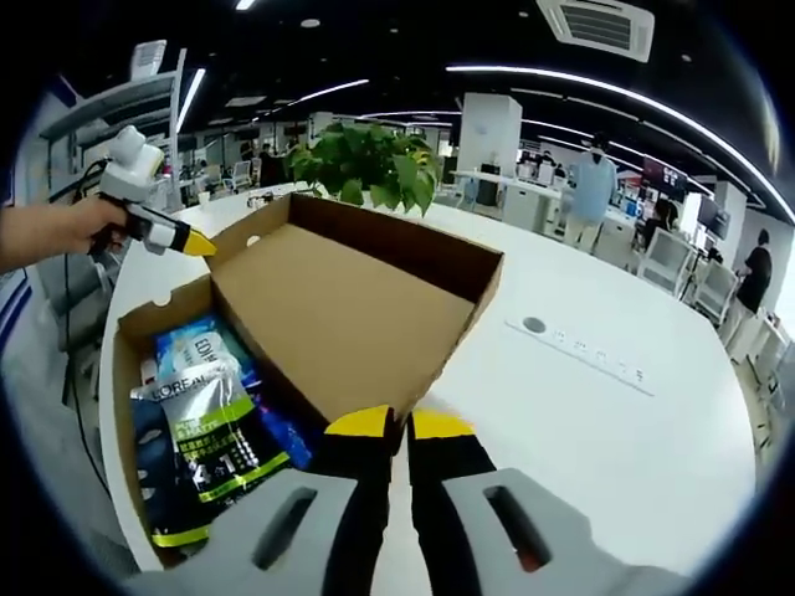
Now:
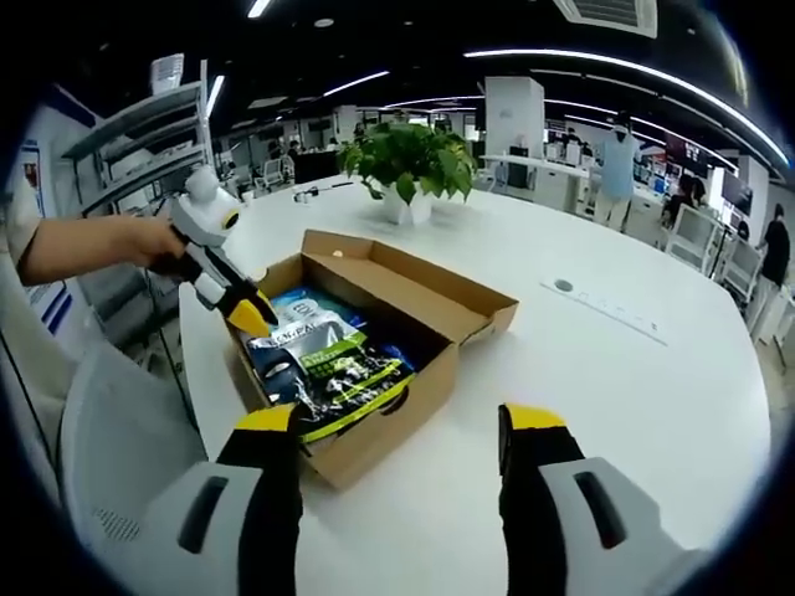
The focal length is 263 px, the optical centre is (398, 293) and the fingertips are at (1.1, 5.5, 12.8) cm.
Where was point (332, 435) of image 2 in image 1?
[197, 541]
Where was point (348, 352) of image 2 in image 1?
[227, 426]
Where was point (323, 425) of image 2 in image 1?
[185, 529]
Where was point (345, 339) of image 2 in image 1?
[229, 405]
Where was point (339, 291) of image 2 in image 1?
[239, 329]
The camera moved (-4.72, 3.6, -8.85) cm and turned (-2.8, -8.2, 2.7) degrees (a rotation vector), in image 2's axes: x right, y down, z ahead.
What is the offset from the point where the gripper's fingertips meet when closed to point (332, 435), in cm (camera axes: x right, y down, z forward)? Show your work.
Match in image 1: (197, 541)
Lens distortion: too large to triangulate
Depth ≈ 16.9 cm
Right of the camera ≈ -4.9 cm
Down from the camera ≈ 10.4 cm
Offset = (right, down, depth) − fingertips = (-4.9, 10.4, 16.9) − (1.1, 5.5, 12.8) = (-6.0, 4.9, 4.1) cm
If I closed now, would that point be between the fingertips? no
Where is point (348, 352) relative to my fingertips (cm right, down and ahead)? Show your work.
Match in image 1: (227, 426)
Lens distortion: too large to triangulate
Depth ≈ 25.3 cm
Right of the camera ≈ -5.0 cm
Down from the camera ≈ 5.8 cm
Offset = (right, down, depth) − fingertips = (-5.0, 5.8, 25.3) − (1.1, 5.5, 12.8) = (-6.1, 0.3, 12.5) cm
If I closed now, would that point be between the fingertips? no
